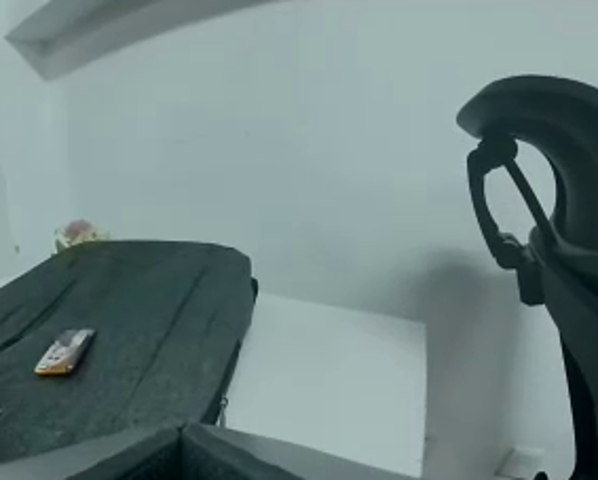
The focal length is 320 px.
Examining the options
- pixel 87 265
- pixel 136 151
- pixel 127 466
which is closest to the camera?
pixel 127 466

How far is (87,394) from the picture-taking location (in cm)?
19.0

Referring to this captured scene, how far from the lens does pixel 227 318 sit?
28.8 cm

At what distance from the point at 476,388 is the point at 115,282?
0.730 m

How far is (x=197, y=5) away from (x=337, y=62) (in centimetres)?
35.8

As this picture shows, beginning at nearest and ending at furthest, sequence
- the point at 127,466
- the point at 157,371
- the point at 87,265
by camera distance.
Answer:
1. the point at 127,466
2. the point at 157,371
3. the point at 87,265

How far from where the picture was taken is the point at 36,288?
309mm

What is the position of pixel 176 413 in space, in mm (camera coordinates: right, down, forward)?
(-72, 112, 175)

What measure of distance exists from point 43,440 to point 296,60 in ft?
2.337

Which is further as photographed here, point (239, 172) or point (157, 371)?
point (239, 172)

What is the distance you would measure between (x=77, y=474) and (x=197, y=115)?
2.499ft

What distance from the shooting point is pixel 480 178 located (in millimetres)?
321

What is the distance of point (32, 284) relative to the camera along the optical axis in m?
0.313

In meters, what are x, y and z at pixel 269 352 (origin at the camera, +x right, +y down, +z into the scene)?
(-0.030, 0.130, 0.361)

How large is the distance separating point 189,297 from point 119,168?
665mm

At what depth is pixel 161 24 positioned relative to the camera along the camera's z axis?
671 mm

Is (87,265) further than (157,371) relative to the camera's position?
Yes

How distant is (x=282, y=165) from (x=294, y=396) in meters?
0.491

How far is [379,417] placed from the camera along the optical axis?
10.84 inches

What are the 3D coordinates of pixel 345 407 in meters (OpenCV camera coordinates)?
(0.050, 0.152, 0.285)

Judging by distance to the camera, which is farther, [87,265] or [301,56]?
[301,56]

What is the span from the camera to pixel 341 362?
357 mm

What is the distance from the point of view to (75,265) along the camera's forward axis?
0.369 meters
